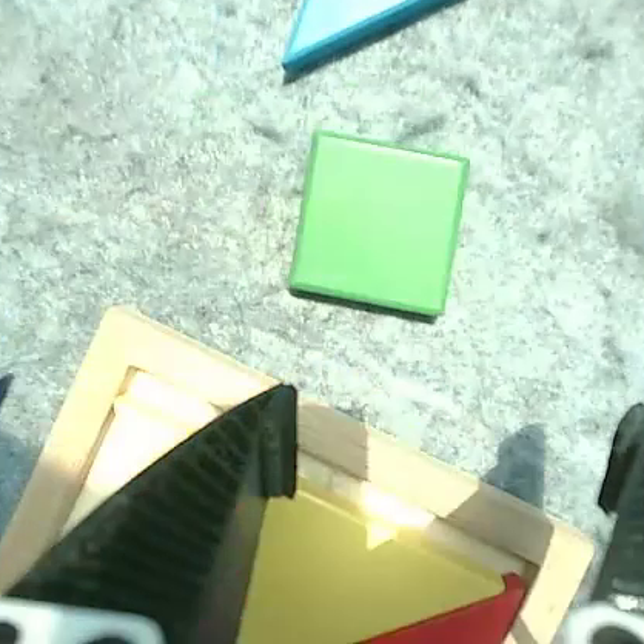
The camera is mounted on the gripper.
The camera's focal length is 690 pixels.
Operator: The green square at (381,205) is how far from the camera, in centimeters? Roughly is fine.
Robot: 15 cm
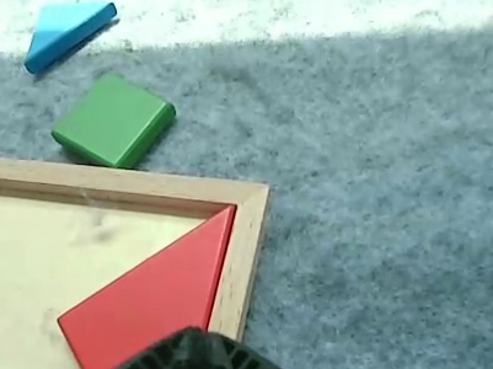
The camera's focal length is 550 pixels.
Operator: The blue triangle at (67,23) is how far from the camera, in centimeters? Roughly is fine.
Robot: 24 cm
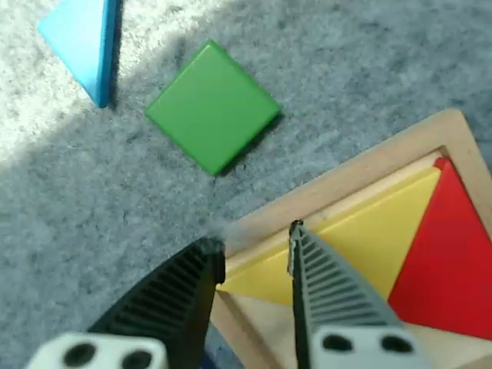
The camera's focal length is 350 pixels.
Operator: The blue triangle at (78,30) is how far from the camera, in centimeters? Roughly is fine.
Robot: 12 cm
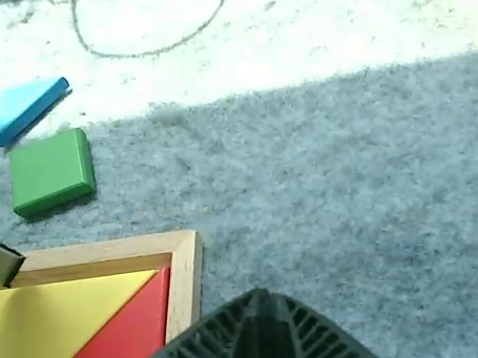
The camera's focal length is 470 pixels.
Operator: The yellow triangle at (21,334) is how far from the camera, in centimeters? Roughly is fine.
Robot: 18 cm
